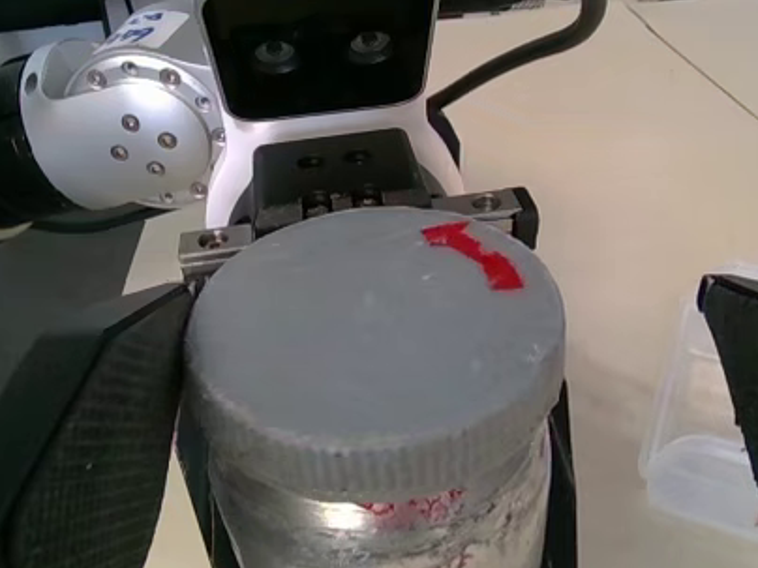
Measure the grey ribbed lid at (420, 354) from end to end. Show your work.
Real size ≈ 4.5 cm
Edges: (186, 354), (561, 354)
Apparent size = 561 - 186 = 375 px
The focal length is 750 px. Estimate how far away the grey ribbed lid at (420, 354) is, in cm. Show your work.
Distance from the camera = focal length × real size / apparent size = 750 × 4.5 / 375 = 9.0 cm
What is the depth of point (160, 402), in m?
0.084
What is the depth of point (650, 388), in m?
0.303
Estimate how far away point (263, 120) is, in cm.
15.9
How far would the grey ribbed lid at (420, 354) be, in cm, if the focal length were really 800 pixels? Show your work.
Distance from the camera = focal length × real size / apparent size = 800 × 4.5 / 375 = 9.6 cm
